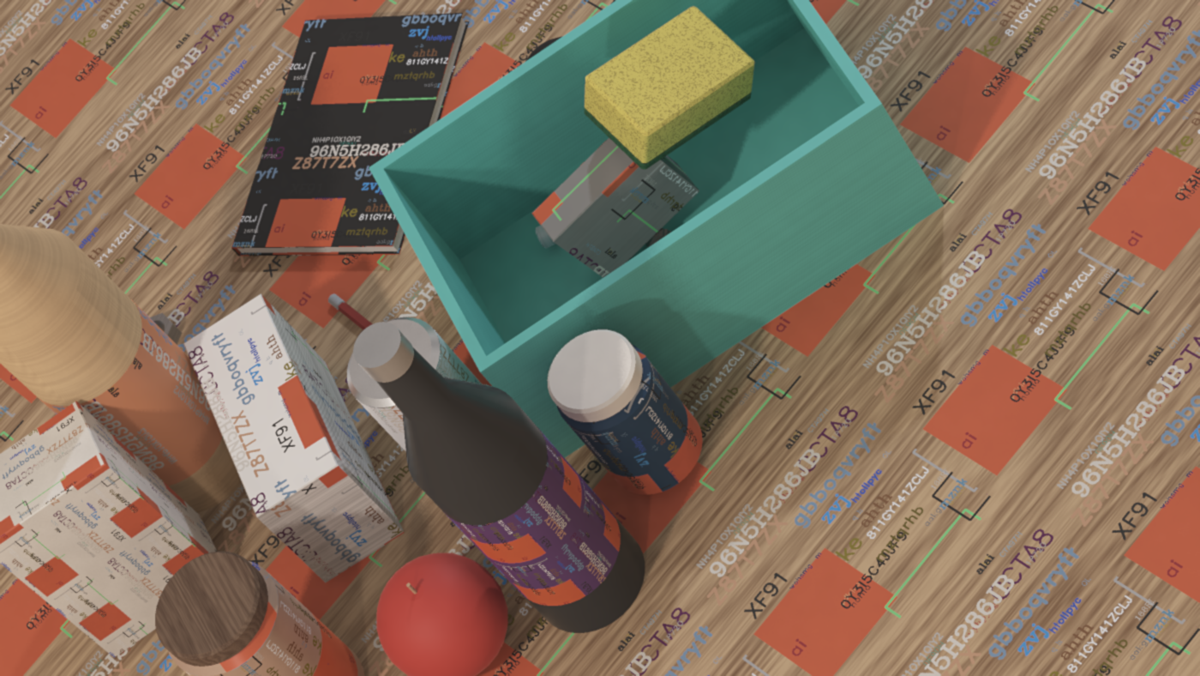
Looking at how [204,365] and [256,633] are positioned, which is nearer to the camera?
[256,633]

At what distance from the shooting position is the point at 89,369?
85.42 inches

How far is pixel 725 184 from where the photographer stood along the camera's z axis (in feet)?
7.434

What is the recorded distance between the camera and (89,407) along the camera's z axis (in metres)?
2.197

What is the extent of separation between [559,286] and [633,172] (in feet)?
0.408

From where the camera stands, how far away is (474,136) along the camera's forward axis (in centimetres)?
225.1

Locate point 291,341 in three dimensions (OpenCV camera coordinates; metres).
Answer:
(-0.206, 0.002, 2.259)

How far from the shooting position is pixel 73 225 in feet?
8.206

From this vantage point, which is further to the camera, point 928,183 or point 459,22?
point 459,22

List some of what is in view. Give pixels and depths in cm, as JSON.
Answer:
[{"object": "bottle", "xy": [507, 488], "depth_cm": 199.5}, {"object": "box", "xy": [613, 207], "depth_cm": 220.4}]

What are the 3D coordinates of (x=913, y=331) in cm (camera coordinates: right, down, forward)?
(19.8, -0.4, 214.7)

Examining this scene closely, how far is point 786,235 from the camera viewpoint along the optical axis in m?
2.144

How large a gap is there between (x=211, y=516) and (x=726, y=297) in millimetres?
402

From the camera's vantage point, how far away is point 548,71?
7.338 feet

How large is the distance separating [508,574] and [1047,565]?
1.075 feet

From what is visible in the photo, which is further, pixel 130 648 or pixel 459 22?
pixel 459 22

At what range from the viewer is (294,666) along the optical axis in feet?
6.897

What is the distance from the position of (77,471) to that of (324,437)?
158 mm
